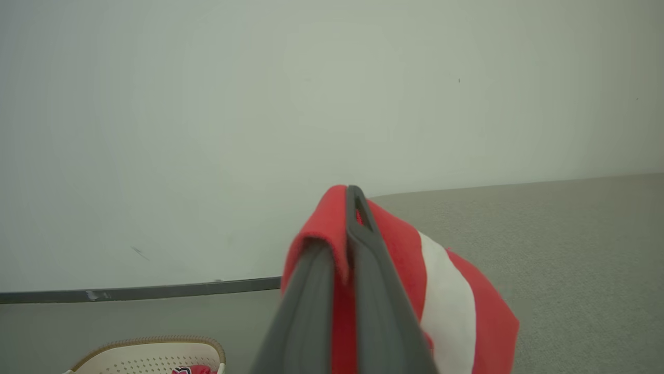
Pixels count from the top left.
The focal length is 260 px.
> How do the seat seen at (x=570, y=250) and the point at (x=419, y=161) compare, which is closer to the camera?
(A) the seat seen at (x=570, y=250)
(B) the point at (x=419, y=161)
A
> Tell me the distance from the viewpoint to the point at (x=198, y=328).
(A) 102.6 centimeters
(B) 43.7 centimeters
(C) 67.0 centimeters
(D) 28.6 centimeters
C
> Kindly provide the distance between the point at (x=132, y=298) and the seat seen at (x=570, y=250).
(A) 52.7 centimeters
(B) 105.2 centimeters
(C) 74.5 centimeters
B
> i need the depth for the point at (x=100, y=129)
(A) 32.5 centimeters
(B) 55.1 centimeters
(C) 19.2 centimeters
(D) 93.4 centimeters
B
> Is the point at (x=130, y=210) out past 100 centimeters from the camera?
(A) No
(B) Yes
A
